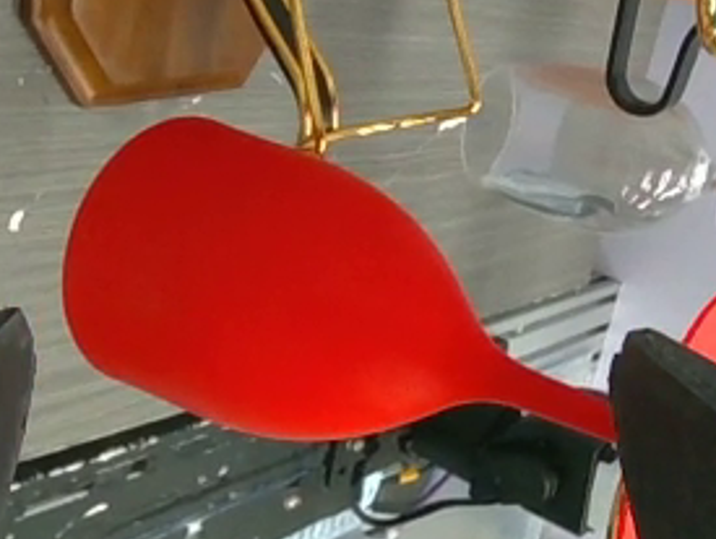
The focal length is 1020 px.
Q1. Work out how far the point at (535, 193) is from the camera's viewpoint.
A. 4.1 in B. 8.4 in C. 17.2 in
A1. C.

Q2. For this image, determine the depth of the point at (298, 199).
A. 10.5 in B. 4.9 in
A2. A.

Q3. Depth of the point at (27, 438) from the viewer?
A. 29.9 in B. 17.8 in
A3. B.

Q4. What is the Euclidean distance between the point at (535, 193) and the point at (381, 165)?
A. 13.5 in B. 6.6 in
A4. B.

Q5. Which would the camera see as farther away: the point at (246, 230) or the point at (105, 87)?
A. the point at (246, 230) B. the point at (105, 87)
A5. B.

